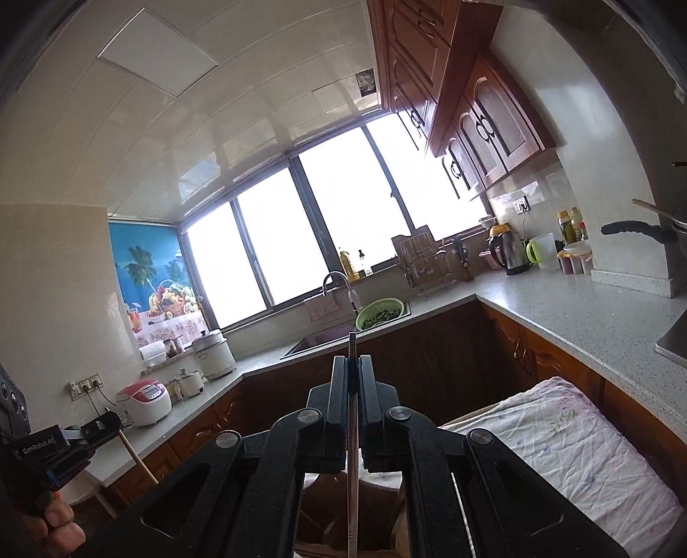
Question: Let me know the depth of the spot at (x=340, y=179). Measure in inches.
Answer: about 79.1 in

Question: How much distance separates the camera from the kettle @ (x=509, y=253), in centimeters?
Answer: about 119.1 cm

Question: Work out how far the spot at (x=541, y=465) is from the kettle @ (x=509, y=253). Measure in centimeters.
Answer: about 118.7 cm

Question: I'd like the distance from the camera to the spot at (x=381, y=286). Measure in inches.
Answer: about 71.7 in

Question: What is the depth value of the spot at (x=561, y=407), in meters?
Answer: about 0.333 m

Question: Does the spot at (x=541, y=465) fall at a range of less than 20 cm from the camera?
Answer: no

